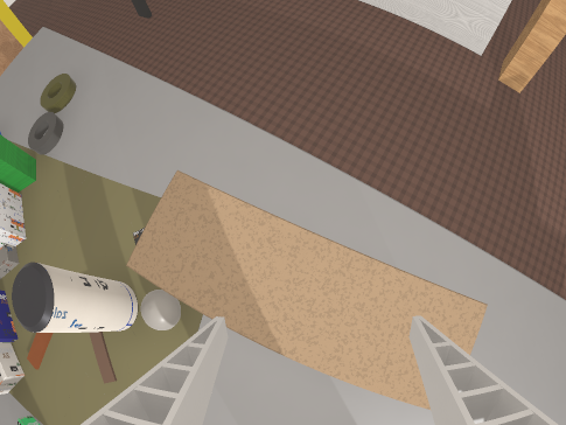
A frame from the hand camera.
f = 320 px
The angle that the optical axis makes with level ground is 72 deg.
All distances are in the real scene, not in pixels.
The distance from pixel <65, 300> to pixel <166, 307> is 3.7 inches.
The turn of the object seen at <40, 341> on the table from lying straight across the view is 59 deg.
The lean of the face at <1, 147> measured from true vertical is 0 deg.
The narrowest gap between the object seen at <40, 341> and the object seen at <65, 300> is 3.5 inches.
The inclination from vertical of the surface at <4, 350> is 0 deg.
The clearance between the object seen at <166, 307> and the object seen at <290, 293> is 1.0 inches.
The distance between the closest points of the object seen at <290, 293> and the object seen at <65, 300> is 3.0 inches.
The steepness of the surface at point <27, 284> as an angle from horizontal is 0 deg.
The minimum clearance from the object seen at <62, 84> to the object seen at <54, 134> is 0.4 inches.
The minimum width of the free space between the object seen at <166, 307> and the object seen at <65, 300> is 0.6 inches.
